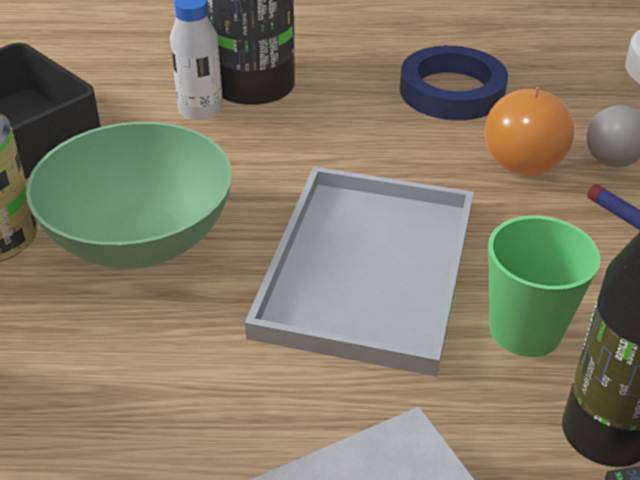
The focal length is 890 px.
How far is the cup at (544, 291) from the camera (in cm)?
65.0
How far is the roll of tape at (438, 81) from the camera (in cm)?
89.8
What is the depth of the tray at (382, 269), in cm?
71.3
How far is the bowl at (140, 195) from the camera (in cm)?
70.8
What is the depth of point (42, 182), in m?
0.73
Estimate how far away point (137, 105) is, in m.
0.91
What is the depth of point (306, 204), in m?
0.77
